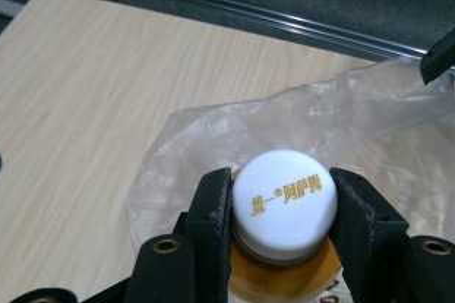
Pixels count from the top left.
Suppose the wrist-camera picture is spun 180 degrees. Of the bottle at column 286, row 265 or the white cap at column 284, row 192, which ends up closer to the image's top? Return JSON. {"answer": "the bottle"}
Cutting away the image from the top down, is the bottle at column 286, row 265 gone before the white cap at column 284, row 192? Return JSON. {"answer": "no"}
